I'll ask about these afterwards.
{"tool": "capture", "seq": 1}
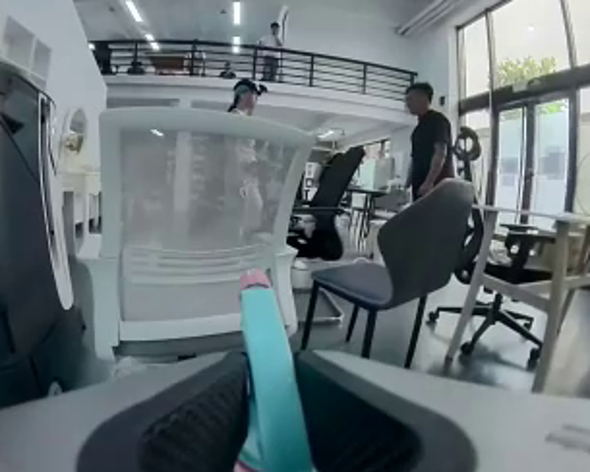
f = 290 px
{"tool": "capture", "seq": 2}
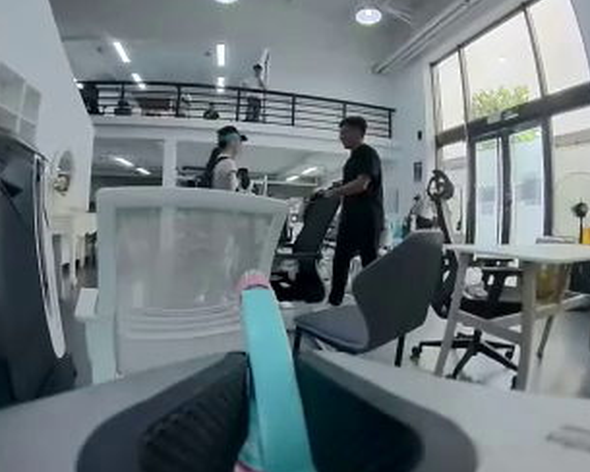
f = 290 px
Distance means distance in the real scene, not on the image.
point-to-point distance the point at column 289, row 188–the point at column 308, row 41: 10.7 feet
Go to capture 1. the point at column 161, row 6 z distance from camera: 14.6 feet
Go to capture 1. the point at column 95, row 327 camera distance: 1.6 feet
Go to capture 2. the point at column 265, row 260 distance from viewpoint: 2.5 feet
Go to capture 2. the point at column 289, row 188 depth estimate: 21.6 feet
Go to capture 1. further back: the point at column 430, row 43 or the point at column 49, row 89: The point at column 430, row 43
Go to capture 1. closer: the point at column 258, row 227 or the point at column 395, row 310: The point at column 258, row 227
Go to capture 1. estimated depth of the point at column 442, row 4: 13.0 feet
